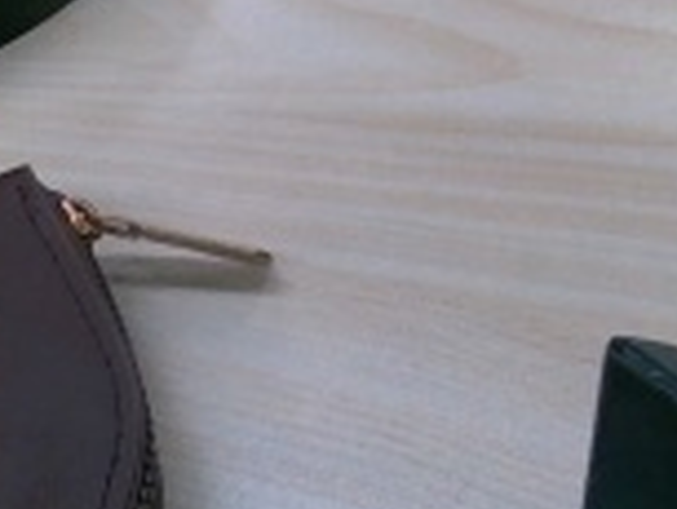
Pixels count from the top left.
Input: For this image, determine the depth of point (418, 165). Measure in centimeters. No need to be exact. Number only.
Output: 18
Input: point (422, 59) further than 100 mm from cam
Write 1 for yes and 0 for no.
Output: 1
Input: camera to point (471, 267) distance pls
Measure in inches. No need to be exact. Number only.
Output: 7
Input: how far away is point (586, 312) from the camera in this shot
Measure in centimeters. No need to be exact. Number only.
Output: 16
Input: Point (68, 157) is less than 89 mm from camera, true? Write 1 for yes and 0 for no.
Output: 0
